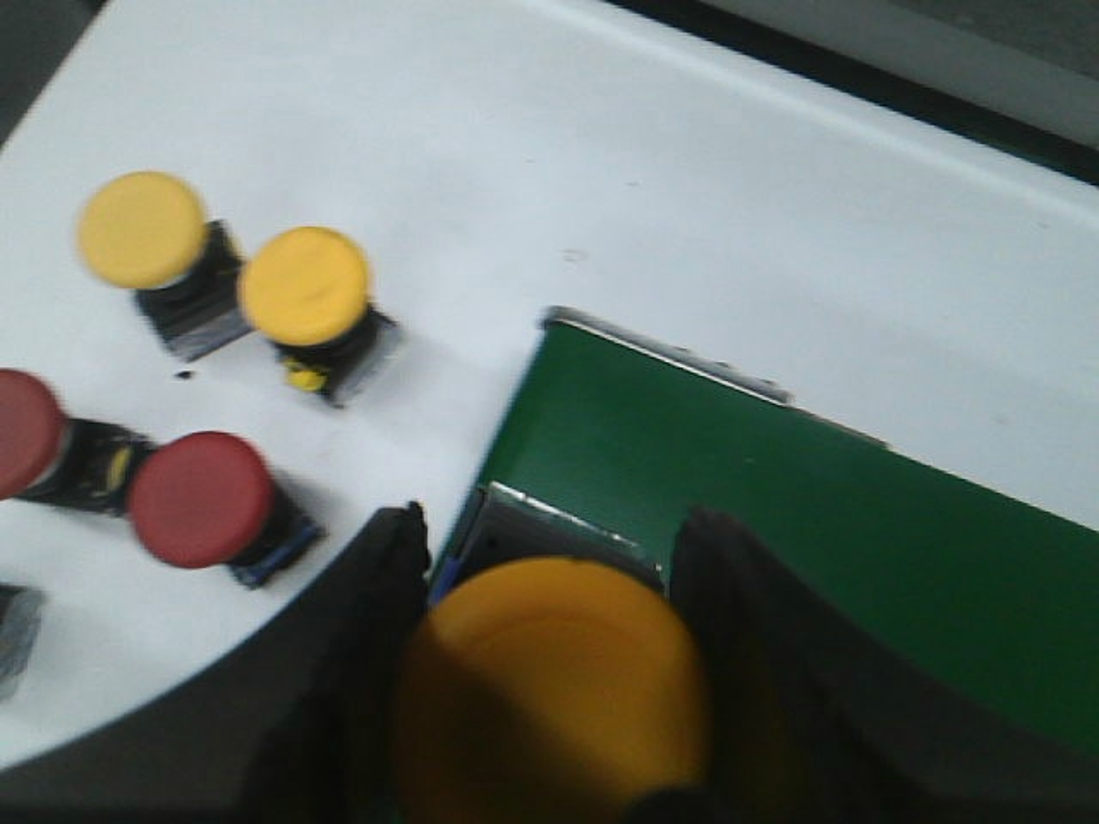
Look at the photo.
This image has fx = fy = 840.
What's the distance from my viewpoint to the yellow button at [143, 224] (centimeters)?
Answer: Close to 25.7cm.
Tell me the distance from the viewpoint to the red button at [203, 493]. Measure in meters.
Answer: Around 0.235m.
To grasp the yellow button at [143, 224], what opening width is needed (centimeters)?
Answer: Probably around 3.7cm.
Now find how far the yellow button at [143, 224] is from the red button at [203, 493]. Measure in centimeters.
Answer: It's about 8.6cm.
